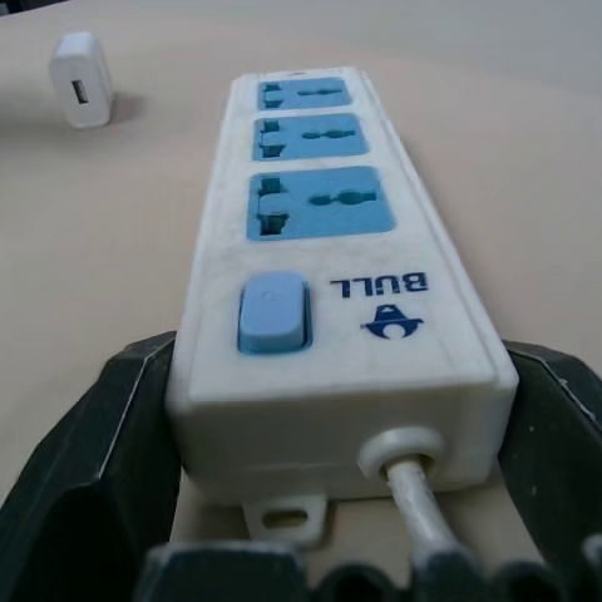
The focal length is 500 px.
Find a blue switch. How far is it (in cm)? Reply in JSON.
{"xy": [271, 315], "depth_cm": 8.2}
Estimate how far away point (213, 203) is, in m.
0.120
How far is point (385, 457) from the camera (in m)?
0.079
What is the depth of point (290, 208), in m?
0.114
